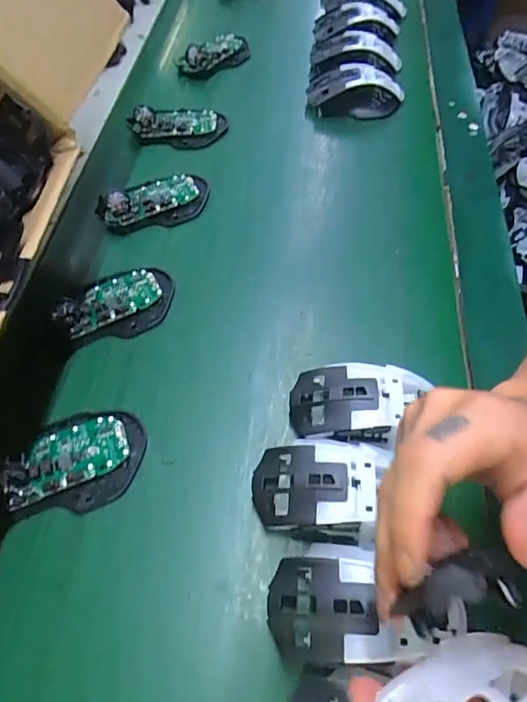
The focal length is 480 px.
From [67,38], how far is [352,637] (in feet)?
1.960

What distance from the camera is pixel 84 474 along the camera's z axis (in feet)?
1.116

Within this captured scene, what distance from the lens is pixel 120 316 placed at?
0.416 m

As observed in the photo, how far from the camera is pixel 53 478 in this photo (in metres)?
0.339

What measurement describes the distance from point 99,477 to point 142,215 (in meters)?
0.264

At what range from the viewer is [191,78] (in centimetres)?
63.1

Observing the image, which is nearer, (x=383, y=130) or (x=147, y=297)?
(x=147, y=297)

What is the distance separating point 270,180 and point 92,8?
235mm

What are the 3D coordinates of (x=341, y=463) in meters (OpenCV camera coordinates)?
(0.051, 0.074, 0.312)

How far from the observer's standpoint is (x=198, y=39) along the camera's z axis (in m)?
0.842

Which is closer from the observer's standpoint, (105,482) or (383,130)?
(105,482)

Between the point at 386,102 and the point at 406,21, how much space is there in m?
0.176

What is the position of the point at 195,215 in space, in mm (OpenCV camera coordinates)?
(-71, -141, 493)

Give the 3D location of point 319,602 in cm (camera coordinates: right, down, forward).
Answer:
(3.2, 14.5, 27.3)

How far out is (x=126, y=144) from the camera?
562 millimetres

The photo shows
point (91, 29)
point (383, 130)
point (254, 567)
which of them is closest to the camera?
point (254, 567)

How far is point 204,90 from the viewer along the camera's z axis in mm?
619

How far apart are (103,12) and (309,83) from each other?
0.248 metres

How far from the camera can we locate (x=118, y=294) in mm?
431

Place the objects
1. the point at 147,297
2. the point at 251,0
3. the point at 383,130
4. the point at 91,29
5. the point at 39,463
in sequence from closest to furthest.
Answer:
1. the point at 39,463
2. the point at 147,297
3. the point at 91,29
4. the point at 383,130
5. the point at 251,0

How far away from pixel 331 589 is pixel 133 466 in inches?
6.33

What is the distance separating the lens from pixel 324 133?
1.865 feet

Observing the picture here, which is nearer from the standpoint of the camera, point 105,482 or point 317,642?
point 317,642
